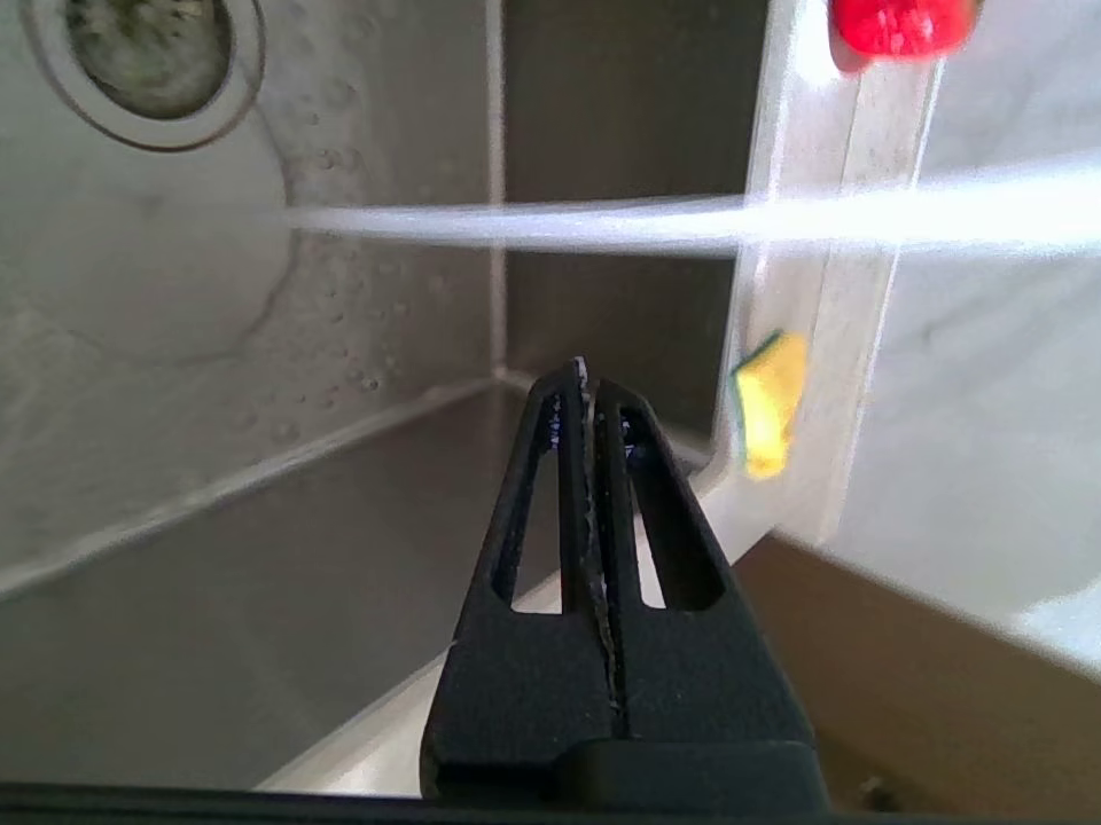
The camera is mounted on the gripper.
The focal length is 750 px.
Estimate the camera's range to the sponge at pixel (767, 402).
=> 20.0 inches
